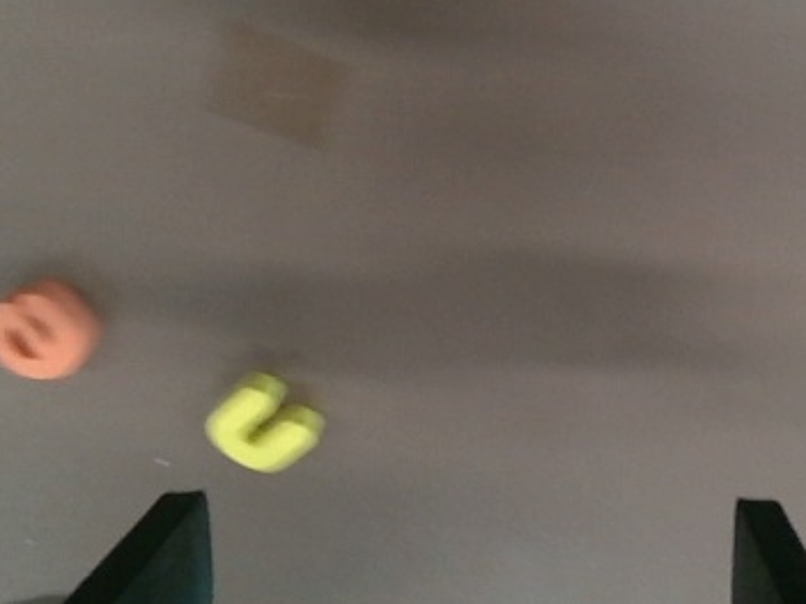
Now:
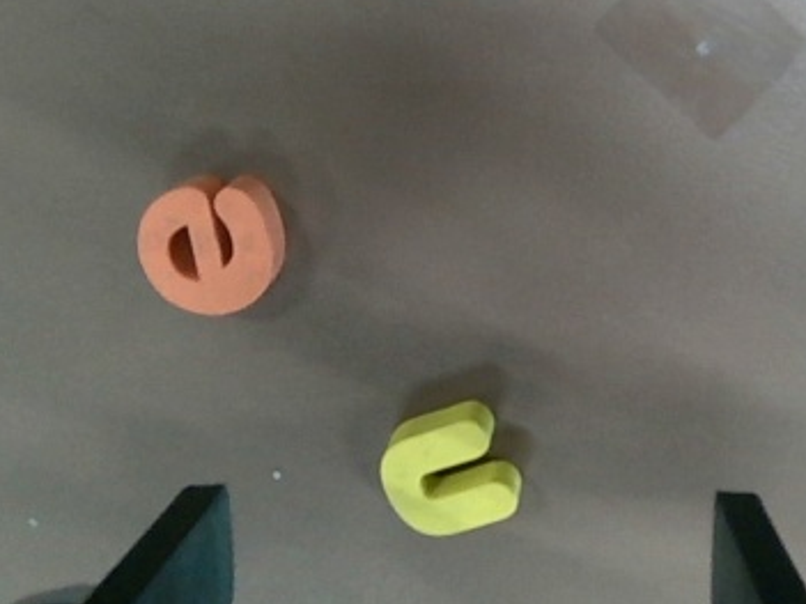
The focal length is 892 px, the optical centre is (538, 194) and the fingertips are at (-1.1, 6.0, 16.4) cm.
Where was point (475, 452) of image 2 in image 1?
[269, 409]
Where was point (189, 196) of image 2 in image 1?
[3, 309]
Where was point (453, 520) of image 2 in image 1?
[275, 457]
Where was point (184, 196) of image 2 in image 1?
out of view
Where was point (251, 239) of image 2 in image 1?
[56, 322]
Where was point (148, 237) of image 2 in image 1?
out of view
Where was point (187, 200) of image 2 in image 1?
[3, 313]
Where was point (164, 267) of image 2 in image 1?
[14, 358]
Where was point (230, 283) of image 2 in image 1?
[63, 352]
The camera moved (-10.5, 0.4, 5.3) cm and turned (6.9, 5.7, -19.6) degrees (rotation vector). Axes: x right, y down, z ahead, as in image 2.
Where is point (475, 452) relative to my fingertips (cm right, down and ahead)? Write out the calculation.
Same point in image 1: (269, 409)
Lens distortion: small
With the camera's turn undone = (269, 409) rotated by (-6.9, -5.7, 19.6) degrees = (79, 408)
Shift in x = 79 - 475 = -396 px
Pixels from centre = 79 - 538 = -459 px
Depth = (focal length * move right - pixels from centre * move ahead) / shift = (892 * (-10.5) - (-459) * 5.3) / (-396) = (-9366 - (-2432.7)) / (-396) = -6933.3 / (-396) = 17.5 cm
Right of the camera = (x - centre x) * depth / focal length = (475 - 538) * 17.5 / 892 = -1.2 cm
Down from the camera = (y - centre y) * depth / focal length = (452 - 194) * 17.5 / 892 = 5.1 cm
Offset = (right, down, depth) - fingertips = (-1.2, 5.1, 17.5) - (-1.1, 6.0, 16.4) = (-0.1, -0.9, 1.1) cm
Between the fingers? maybe
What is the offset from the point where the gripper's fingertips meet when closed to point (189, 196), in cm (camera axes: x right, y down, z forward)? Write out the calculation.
Same point in image 1: (3, 309)
Lens distortion: small
With the camera's turn undone = (3, 309) rotated by (-6.9, -5.7, 19.6) degrees = (-159, 211)
Shift in x = -159 - 189 = -348 px
Pixels from centre = -159 - 538 = -697 px
Depth = (focal length * move right - pixels from centre * move ahead) / shift = (892 * (-10.5) - (-697) * 5.3) / (-348) = (-9366 - (-3694.1)) / (-348) = -5671.9 / (-348) = 16.3 cm
Right of the camera = (x - centre x) * depth / focal length = (189 - 538) * 16.3 / 892 = -6.4 cm
Down from the camera = (y - centre y) * depth / focal length = (196 - 194) * 16.3 / 892 = 0.0 cm
Offset = (right, down, depth) - fingertips = (-6.4, 0.0, 16.3) - (-1.1, 6.0, 16.4) = (-5.3, -6.0, -0.1) cm
Between the fingers? no
